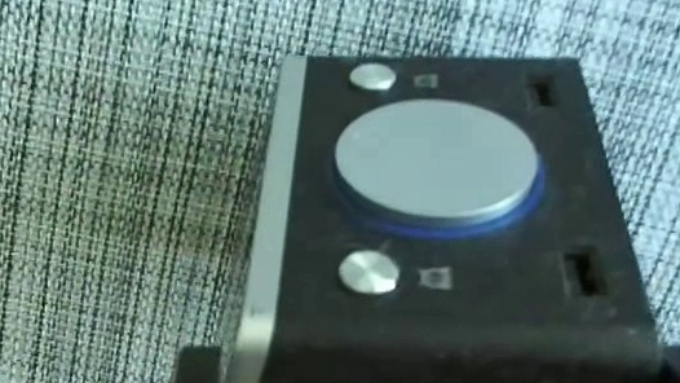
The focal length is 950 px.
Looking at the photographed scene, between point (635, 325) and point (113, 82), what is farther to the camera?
point (113, 82)

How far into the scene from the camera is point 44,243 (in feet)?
0.892

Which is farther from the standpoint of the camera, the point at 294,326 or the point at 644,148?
the point at 644,148

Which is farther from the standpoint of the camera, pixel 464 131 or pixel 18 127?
pixel 18 127

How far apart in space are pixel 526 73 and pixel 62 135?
128mm

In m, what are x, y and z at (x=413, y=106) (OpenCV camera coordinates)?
(0.014, -0.017, 0.192)

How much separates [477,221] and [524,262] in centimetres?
1.1

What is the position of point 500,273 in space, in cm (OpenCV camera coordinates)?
(2.6, 1.4, 15.7)

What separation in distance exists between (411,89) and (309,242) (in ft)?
0.174

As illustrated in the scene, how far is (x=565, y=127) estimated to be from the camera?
0.193 metres

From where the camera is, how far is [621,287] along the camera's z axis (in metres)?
0.157

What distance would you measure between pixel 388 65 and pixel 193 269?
0.315 feet

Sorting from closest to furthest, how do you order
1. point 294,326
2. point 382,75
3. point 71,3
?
point 294,326 → point 382,75 → point 71,3

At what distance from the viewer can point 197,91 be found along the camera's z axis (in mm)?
257

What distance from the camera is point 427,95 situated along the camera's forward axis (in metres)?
0.199

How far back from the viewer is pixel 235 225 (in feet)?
0.885

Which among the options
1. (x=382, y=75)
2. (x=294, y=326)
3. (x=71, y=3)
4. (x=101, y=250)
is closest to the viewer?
(x=294, y=326)

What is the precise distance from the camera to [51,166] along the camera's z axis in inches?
10.40

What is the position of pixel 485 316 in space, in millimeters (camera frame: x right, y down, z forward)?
(23, 20, 150)

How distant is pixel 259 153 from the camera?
0.263 m

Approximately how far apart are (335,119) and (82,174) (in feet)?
0.335

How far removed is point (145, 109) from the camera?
25.9cm

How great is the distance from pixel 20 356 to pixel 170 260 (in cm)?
5.9
